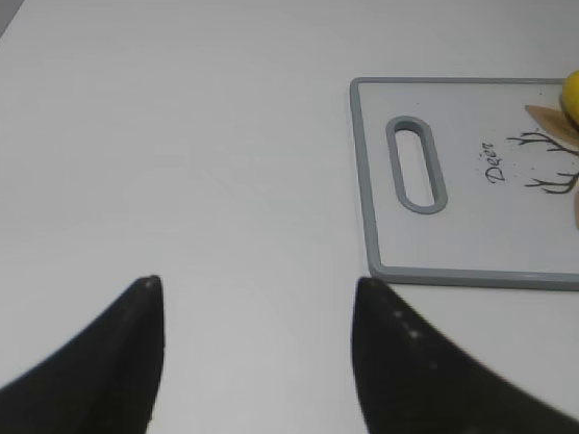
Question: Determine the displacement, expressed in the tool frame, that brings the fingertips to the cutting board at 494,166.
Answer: right by 20.4 cm, down by 7.0 cm, forward by 31.2 cm

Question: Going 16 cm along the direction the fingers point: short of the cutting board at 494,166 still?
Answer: yes

